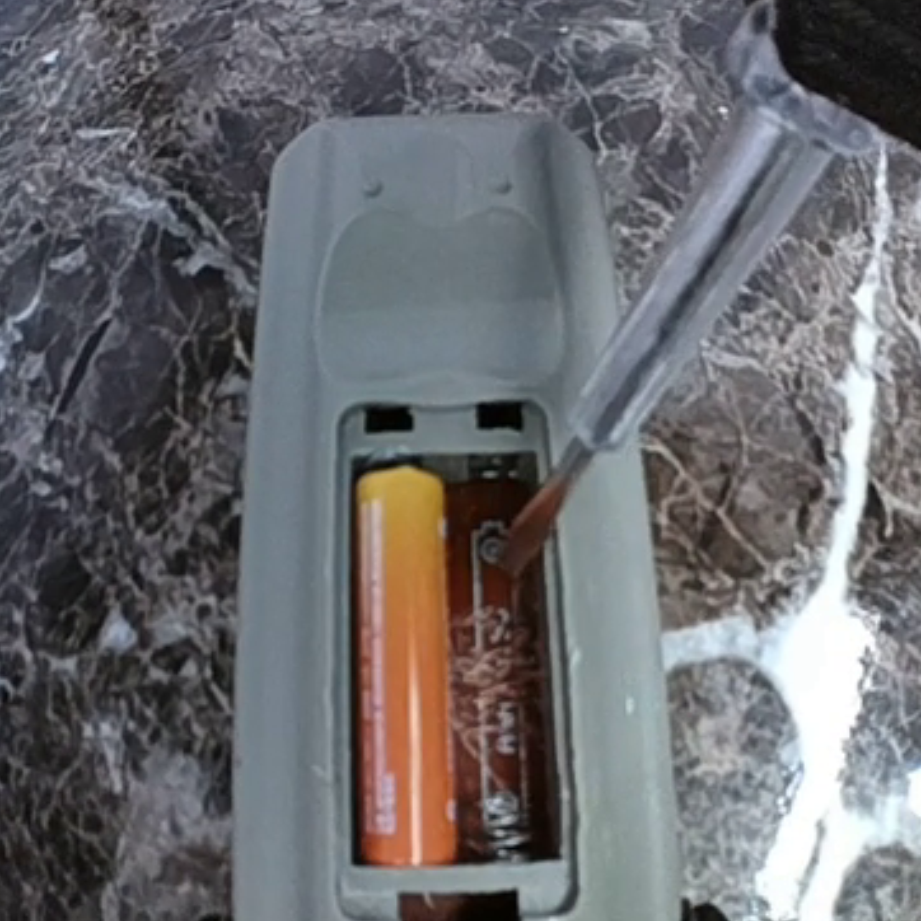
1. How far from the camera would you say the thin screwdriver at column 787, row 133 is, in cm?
5.3 centimetres from the camera.
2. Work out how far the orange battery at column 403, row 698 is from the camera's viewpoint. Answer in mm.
Looks like 88 millimetres.
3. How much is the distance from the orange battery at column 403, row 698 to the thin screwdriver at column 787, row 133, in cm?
The distance is about 6.3 centimetres.
